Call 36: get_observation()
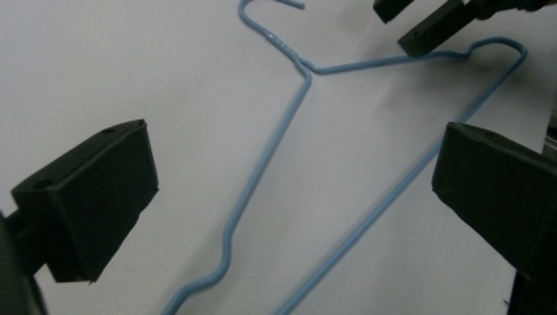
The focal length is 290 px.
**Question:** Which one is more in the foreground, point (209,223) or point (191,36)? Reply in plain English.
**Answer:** Of point (209,223) and point (191,36), nearest the camera position is point (209,223).

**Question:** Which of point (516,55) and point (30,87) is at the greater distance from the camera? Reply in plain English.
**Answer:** Ranking point (516,55) and point (30,87) by depth, the farther comes out as point (516,55).

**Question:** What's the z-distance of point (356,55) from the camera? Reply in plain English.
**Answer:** The camera sees point (356,55) at a depth of 9.2in.

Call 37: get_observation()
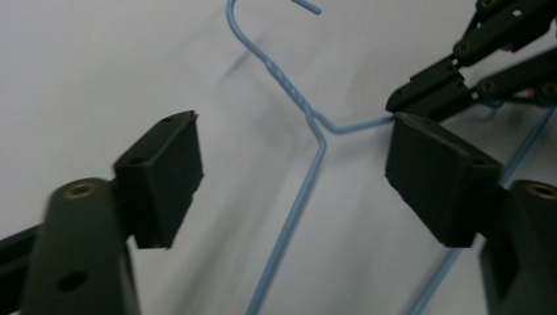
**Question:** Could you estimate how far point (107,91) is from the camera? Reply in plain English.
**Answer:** From the lens, point (107,91) is about 6.7in away.

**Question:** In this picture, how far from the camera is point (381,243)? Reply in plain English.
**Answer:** The distance from the camera to point (381,243) is 6.5in.

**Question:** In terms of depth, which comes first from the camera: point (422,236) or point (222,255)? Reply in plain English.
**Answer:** In this photo, of point (422,236) and point (222,255), the one closer to the camera is point (222,255).

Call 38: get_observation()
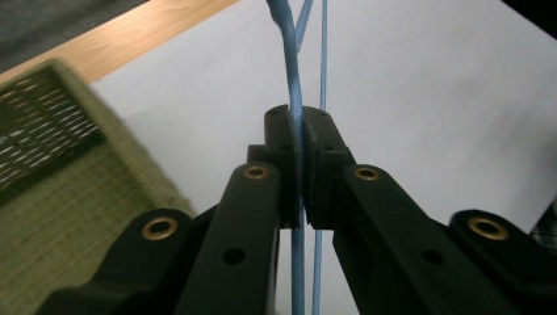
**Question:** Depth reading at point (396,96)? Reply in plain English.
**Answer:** The distance from the camera to point (396,96) is 15.6in.

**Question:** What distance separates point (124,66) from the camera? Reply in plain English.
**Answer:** In camera coordinates, point (124,66) has a depth of 14.7in.

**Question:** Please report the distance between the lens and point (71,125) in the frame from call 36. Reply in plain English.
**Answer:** Seen from the camera, point (71,125) in the frame from call 36 lies at a depth of 6.7in.

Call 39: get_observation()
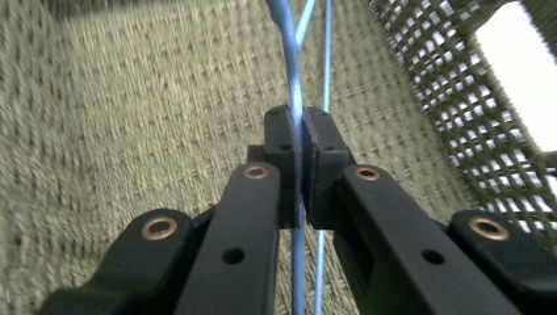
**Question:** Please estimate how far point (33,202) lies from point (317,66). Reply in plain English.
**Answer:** The segment joining point (33,202) and point (317,66) has a length of 7.8in.

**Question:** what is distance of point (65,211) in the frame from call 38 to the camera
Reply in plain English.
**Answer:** The distance from the camera to point (65,211) in the frame from call 38 comes out to 11.8in.

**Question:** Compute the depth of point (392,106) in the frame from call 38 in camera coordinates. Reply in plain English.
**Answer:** The distance from the camera to point (392,106) in the frame from call 38 is 15.3in.

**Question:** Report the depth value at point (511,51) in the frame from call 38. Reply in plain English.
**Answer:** Along the camera's viewing axis, point (511,51) in the frame from call 38 is 17.6in out.

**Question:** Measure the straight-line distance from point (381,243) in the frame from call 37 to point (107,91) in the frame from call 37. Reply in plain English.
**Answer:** The distance separating point (381,243) in the frame from call 37 and point (107,91) in the frame from call 37 is roughly 7.3in.

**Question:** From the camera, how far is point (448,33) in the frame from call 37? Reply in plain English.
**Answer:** The depth of point (448,33) in the frame from call 37 is 9.7in.

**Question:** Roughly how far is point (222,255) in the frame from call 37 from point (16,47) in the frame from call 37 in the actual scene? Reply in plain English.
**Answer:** Measured in 3D, the distance from point (222,255) in the frame from call 37 to point (16,47) in the frame from call 37 is 6.9in.

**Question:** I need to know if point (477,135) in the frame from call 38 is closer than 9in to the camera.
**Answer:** No.

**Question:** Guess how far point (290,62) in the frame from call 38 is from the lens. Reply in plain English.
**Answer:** The photo places point (290,62) in the frame from call 38 at a depth of 4.2in.

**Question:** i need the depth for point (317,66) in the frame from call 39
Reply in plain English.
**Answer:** Point (317,66) in the frame from call 39 sits 9.0in from the camera.

